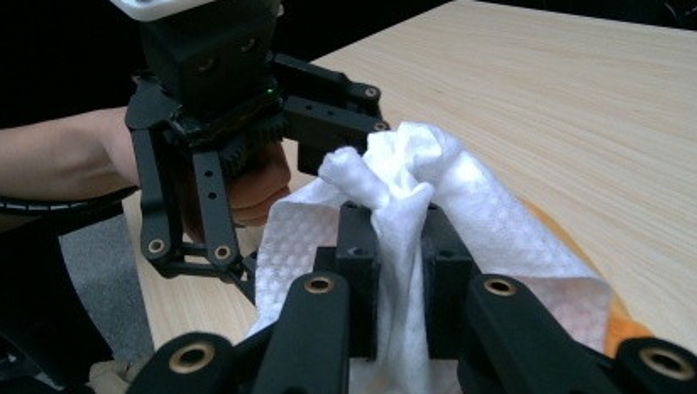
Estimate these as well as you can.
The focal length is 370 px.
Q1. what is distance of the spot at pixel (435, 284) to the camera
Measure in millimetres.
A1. 75 millimetres

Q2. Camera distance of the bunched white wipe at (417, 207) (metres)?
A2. 0.087 metres

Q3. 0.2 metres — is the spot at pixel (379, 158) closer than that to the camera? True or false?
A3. True

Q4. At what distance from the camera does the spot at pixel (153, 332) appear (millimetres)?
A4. 246 millimetres

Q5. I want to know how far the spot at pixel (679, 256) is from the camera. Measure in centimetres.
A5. 21.1 centimetres

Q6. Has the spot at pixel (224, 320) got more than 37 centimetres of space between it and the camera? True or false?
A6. False

